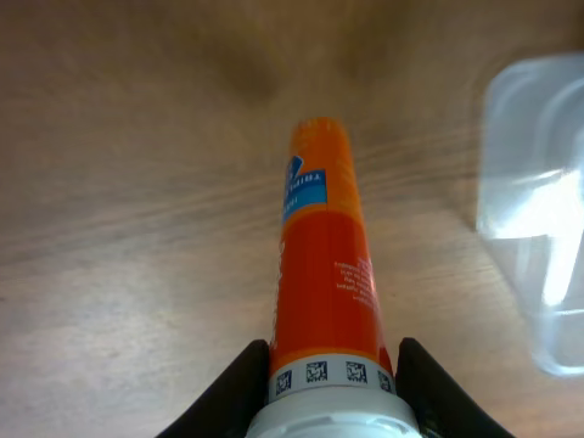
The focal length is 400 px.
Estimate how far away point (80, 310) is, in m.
0.27
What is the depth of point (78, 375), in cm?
29.6
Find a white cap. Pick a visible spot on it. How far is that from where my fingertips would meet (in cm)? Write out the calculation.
Where the fingertips would meet: at (335, 360), depth ≈ 9.5 cm
White cap: at (330, 411), depth ≈ 6.8 cm
Forward = object depth - fingertip depth = 6.8 - 9.5 = -2.7 cm
Right of the fingertips ≈ -0.1 cm
Down from the fingertips ≈ -0.1 cm
Total distance = √(forward² + right² + down²) = √((-2.7)² + (-0.1)² + (-0.1)²) = 2.7 cm
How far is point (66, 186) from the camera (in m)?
0.22
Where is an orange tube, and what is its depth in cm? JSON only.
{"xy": [330, 353], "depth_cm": 7.9}
